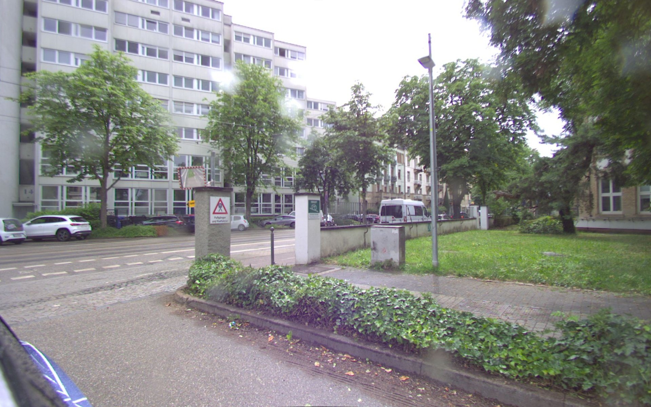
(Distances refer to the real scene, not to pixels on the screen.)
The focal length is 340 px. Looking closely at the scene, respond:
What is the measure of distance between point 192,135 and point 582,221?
38.9 meters

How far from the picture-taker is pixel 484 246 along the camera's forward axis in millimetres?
12081

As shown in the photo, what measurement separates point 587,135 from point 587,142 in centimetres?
32

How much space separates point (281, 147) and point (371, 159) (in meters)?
14.1

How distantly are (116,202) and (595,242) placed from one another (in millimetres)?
37968

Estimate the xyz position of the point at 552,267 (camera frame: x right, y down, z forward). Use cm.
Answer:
(489, 134, 713)

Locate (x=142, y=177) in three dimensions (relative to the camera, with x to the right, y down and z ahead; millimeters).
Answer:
(-18825, -2511, 35830)

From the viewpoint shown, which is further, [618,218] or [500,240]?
[618,218]

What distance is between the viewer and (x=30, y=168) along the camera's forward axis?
33478mm

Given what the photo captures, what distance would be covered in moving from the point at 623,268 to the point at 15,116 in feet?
135

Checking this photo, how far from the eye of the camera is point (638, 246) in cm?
1119

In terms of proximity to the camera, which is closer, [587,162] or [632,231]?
[587,162]

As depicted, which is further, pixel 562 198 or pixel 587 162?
pixel 562 198

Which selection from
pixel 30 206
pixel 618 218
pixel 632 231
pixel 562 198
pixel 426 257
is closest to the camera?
pixel 426 257

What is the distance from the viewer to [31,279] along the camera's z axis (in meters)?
8.76

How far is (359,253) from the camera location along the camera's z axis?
34.2ft

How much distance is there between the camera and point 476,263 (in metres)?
7.45

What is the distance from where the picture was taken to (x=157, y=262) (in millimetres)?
11711

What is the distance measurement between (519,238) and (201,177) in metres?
13.6

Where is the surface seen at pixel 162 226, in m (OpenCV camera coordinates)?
(-11.64, 1.73, 24.93)

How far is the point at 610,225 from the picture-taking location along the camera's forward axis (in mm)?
18955

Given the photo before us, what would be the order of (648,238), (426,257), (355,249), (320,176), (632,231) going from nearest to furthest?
(426,257) → (355,249) → (648,238) → (632,231) → (320,176)

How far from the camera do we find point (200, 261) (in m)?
11.4
